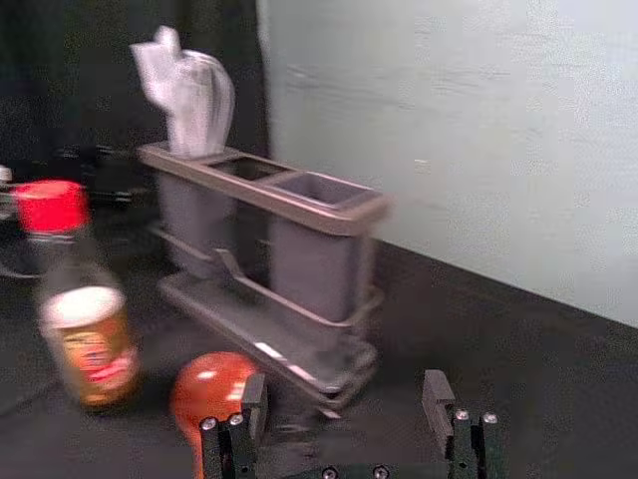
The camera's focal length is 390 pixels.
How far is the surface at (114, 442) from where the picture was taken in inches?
11.0
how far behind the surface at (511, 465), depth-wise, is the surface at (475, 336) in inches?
4.4
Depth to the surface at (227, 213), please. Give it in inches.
14.9
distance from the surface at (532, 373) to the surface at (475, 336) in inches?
2.4
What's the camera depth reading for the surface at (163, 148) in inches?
14.7
